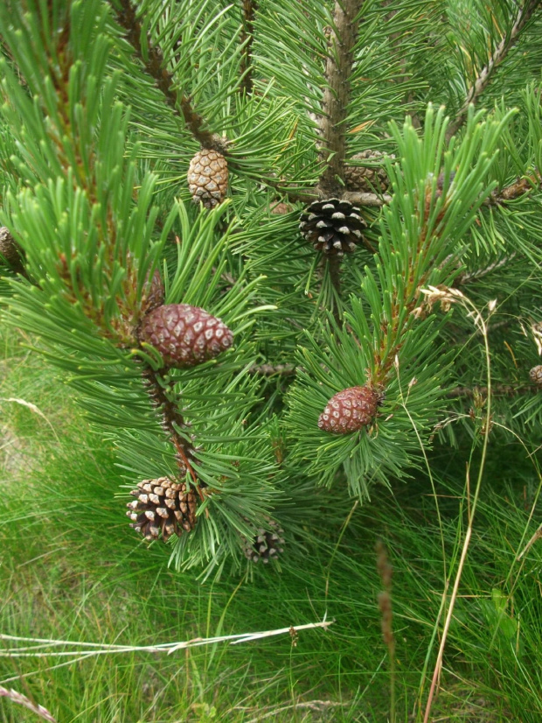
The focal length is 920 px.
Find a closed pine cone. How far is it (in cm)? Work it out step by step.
Location: (350, 410)
Edges: (320, 427), (379, 394)
Apparent span = √((379 - 320)² + (427 - 394)²) = 68 px
True span ≈ 3.7 cm
Distance from the camera = focal length · true span / apparent span = 920 · 3.7 / 68 = 50.1 cm
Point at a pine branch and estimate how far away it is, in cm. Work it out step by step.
Location: (170, 421)
Edges: (146, 364), (198, 489)
Apparent span = √((198 - 146)² + (489 - 364)²) = 135 px
True span ≈ 6.8 cm
Distance from the camera = focal length · true span / apparent span = 920 · 6.8 / 135 = 46.3 cm
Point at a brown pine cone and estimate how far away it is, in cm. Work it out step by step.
Location: (184, 334)
Edges: (141, 326), (232, 342)
Apparent span = √((232 - 141)² + (342 - 326)²) = 92 px
True span ≈ 4.0 cm
Distance from the camera = focal length · true span / apparent span = 920 · 4.0 / 92 = 40.0 cm
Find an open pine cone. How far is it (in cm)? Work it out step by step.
Location: (162, 508)
Edges: (126, 505), (195, 509)
Apparent span = √((195 - 126)² + (509 - 505)²) = 69 px
True span ≈ 3.8 cm
Distance from the camera = focal length · true span / apparent span = 920 · 3.8 / 69 = 50.7 cm
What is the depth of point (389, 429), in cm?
51.6
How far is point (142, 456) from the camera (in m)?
0.526
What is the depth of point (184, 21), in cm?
44.5
